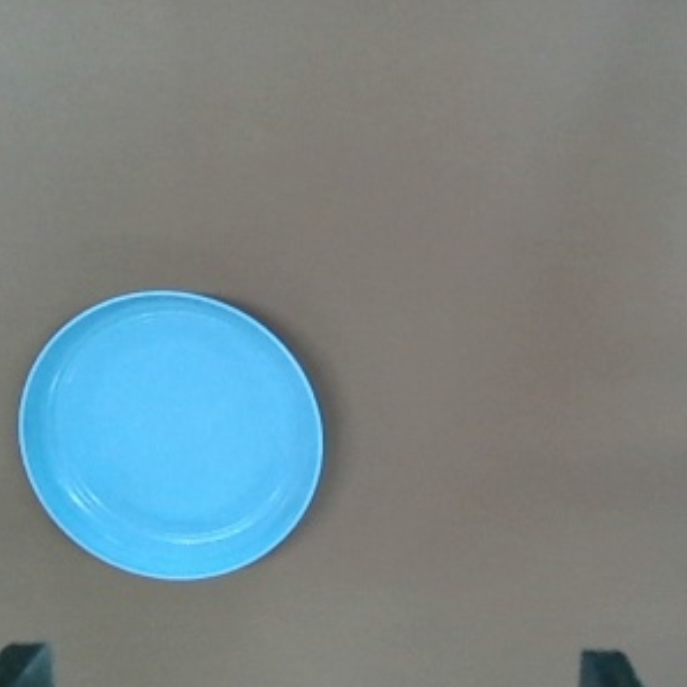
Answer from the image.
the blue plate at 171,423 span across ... 20 centimetres
